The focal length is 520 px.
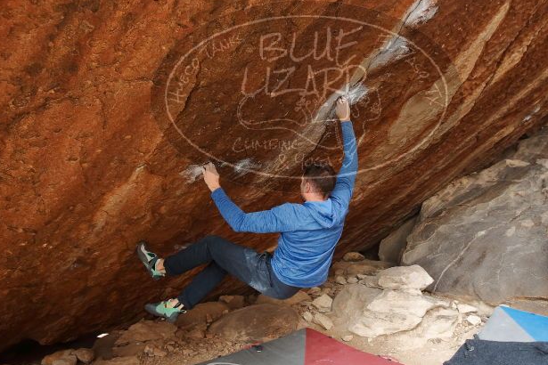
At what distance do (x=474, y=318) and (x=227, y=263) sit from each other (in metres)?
1.99

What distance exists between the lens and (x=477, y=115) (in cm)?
402

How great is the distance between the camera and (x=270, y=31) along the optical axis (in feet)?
7.22

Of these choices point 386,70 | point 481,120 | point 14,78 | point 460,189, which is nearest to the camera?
point 14,78

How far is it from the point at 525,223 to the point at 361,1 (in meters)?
2.94

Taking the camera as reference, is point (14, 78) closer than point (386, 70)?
Yes

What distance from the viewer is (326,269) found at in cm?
287

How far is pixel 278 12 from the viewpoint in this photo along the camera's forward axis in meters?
2.14

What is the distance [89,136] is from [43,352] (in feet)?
7.55

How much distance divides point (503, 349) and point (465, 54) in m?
1.81

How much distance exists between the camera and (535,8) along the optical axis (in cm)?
300

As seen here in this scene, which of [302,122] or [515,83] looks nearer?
[302,122]

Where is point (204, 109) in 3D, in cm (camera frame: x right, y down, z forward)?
(-31, -33, 240)

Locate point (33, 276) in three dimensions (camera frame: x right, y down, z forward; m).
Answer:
(-1.27, 0.50, 2.85)

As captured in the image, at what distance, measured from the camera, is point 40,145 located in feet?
7.08

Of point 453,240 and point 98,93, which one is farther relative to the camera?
point 453,240

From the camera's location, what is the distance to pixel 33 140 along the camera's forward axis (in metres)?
2.12

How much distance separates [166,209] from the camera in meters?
2.94

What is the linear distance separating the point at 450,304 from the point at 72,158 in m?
2.93

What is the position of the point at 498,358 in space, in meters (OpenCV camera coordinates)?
(1.34, 1.05, 3.04)

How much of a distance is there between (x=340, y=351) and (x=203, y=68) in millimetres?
1967

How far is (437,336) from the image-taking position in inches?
142

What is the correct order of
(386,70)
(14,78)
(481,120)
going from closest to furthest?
(14,78) < (386,70) < (481,120)
